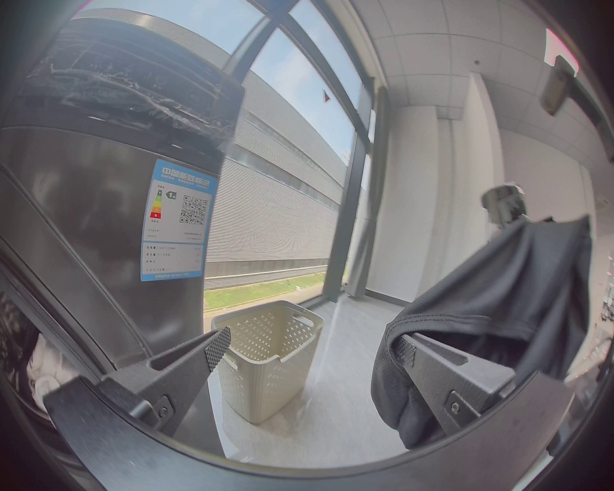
Query: quick q: the spot at pixel (377, 344) farther from cam than the spot at pixel (314, 289)? Answer yes or no.
Result: No
Query: Along the viewing direction, how far away is the spot at pixel (191, 261)? Round it.
Result: Approx. 6 inches
Query: Give the depth of the spot at pixel (393, 229) relative to the camera. Round it.
Result: Approx. 70 inches
Query: If I'm looking through this camera, how far away is the spot at pixel (432, 163)? Round it.
Result: Approx. 57 inches
Query: Taking 50 inches as the threshold, is the spot at pixel (253, 331) beyond it from the camera? Answer yes or no.
Result: No
Query: Estimate, in the real 3D scene, the distance from the spot at pixel (377, 344) to the spot at pixel (432, 163). Round it.
Result: Approx. 74 inches
Query: Is the spot at pixel (377, 344) in excess of 55 inches from the lens? Answer yes or no.
Result: No
